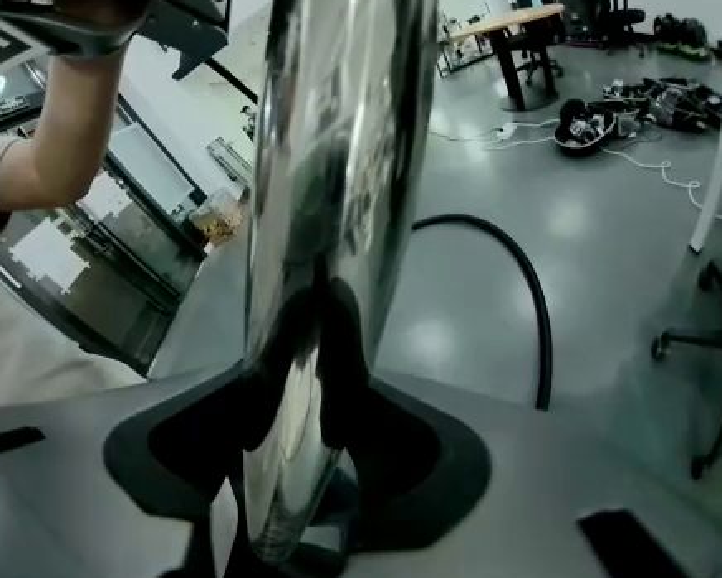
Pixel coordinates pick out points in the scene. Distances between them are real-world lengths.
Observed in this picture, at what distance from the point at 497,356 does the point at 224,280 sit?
86.73 inches

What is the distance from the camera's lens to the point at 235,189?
11.269ft

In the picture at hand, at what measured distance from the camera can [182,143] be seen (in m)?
2.437

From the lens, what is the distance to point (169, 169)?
250.6 centimetres

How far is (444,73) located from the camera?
3471mm

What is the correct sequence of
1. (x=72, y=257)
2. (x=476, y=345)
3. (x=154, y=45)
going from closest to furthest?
(x=476, y=345) → (x=72, y=257) → (x=154, y=45)

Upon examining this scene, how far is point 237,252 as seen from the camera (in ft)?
7.976

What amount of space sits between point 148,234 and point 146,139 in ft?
5.033

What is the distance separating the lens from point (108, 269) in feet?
4.942

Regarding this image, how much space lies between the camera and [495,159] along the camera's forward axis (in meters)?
1.526

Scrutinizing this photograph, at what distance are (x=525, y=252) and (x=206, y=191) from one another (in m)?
3.768

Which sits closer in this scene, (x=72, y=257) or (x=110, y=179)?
(x=72, y=257)

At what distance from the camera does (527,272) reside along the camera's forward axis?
1.018 metres

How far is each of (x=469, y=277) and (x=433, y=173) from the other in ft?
3.337

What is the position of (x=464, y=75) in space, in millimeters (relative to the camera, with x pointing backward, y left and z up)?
(-2976, -1768, 3079)

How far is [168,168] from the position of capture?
8.139 ft

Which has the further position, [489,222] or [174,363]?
[174,363]

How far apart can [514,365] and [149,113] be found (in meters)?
4.229

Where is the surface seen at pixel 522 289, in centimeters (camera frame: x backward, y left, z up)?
(-98.4, -65.3, -1.7)

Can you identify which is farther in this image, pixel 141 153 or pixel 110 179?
pixel 141 153

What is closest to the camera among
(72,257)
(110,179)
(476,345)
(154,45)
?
(476,345)

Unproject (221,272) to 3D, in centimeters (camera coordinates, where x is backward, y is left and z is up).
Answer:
(-230.2, 142.7, 13.9)

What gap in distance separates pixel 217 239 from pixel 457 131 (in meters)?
2.988
